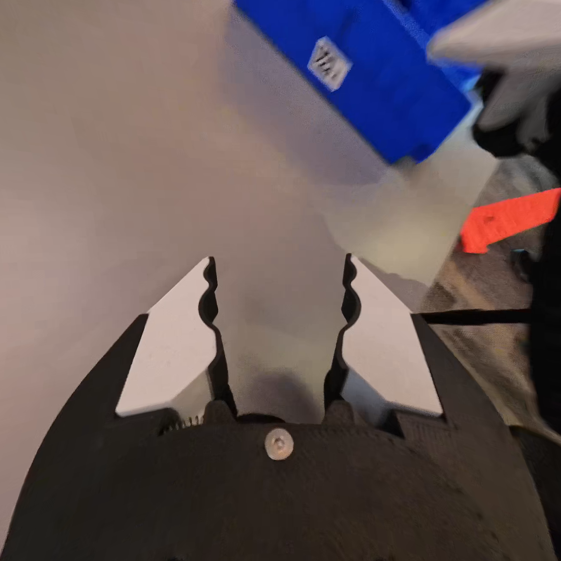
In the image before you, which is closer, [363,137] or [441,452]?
[441,452]

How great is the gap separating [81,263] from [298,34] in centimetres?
29.9

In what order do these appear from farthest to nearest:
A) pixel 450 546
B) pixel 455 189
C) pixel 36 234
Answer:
1. pixel 455 189
2. pixel 36 234
3. pixel 450 546

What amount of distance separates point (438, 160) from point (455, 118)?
0.442 feet

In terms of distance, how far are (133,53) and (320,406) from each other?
0.365 meters

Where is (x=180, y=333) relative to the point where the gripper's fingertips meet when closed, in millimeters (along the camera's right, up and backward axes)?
(-34, -34, 71)

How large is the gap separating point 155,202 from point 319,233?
157 millimetres

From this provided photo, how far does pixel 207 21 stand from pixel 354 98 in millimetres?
178

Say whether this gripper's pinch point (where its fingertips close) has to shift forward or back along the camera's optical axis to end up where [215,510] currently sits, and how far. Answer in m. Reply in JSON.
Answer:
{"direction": "back", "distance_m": 0.111}

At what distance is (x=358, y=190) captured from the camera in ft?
0.925

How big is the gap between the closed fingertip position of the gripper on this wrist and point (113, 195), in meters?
0.148

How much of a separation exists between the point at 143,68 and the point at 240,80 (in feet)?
0.302

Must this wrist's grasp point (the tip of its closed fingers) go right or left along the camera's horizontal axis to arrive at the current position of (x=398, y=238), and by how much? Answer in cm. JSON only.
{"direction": "right", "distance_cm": 14.6}

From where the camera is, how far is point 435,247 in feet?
1.019

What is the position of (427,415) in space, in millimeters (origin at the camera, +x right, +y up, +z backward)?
(36, -33, -58)

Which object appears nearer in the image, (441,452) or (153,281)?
(441,452)

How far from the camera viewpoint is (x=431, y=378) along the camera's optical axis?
0.066 m

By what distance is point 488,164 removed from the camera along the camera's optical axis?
0.396m

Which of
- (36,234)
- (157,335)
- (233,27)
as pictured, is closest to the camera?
(157,335)

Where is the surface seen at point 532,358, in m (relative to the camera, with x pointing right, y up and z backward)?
(0.298, -0.092, -0.278)

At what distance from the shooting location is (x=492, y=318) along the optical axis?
0.447m

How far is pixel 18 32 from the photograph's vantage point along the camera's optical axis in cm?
18.5

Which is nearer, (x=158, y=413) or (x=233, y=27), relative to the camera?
(x=158, y=413)

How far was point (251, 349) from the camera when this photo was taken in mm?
203

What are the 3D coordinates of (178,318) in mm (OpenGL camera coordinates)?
(-37, -14, -86)

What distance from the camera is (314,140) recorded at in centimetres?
27.3

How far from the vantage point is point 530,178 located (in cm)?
194.3
